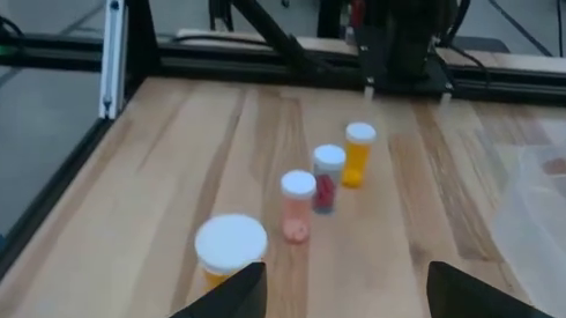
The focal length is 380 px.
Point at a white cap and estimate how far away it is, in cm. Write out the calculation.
Position in the image: (232, 235)
Opposite edges: (199, 257), (261, 226)
Apparent size = √((261 − 199)² + (257 − 226)²) = 69 px
True size ≈ 4.4 cm
Distance = focal length × true size / apparent size = 380 × 4.4 / 69 = 24.2 cm
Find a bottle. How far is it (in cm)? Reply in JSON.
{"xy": [299, 183], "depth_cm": 28.6}
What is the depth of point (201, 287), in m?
0.29
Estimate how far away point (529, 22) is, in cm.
358.5
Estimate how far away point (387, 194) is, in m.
0.38
